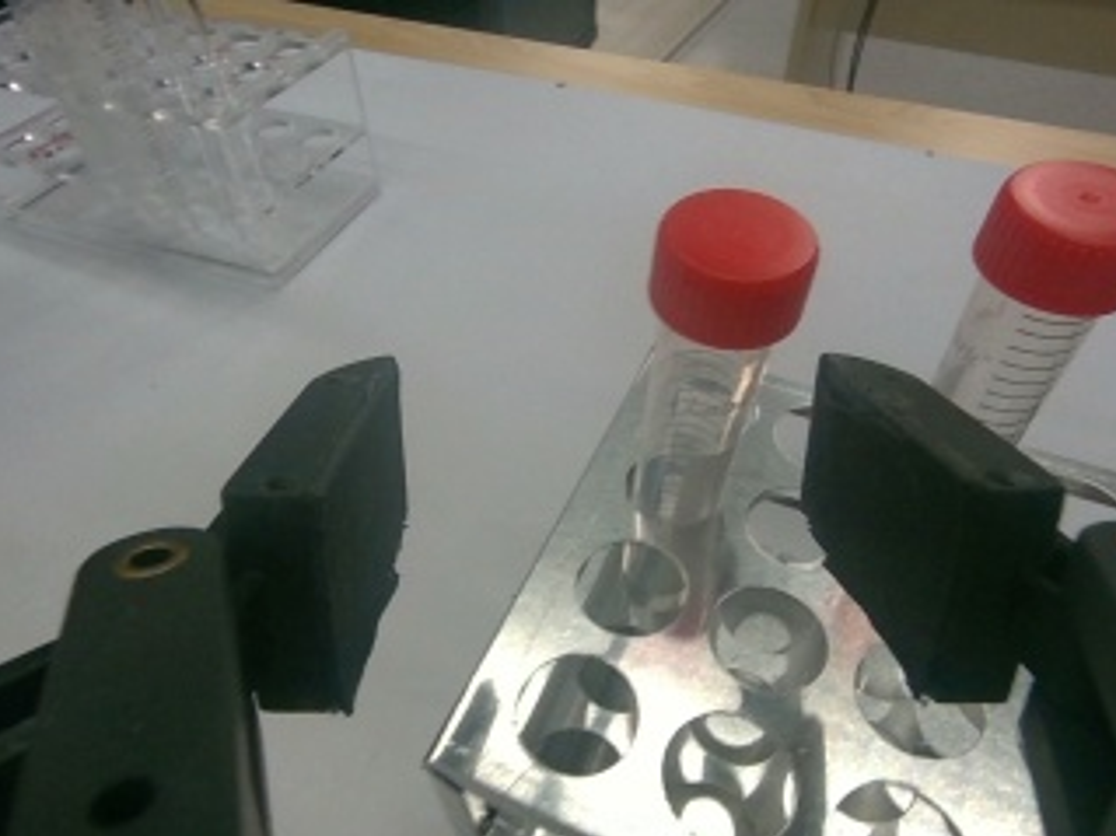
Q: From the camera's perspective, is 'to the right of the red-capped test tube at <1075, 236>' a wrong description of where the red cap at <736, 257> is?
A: Yes
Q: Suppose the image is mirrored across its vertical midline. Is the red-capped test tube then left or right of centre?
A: Left
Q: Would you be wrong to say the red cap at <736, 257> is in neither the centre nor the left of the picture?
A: No
